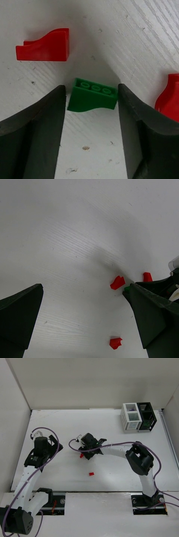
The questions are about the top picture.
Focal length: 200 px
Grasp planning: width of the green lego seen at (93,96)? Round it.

Approximately 0.02 meters.

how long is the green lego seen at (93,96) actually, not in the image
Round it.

Approximately 0.03 meters.

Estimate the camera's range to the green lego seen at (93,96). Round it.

Approximately 0.14 meters.

